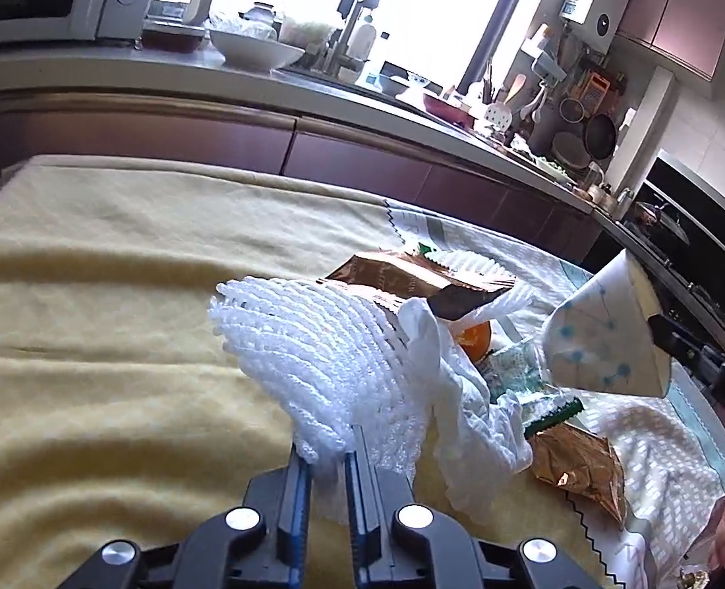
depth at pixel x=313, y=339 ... 137 mm
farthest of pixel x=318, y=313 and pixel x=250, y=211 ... pixel x=250, y=211
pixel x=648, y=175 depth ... 1597 mm
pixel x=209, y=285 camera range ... 228 mm
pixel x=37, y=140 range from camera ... 374 mm
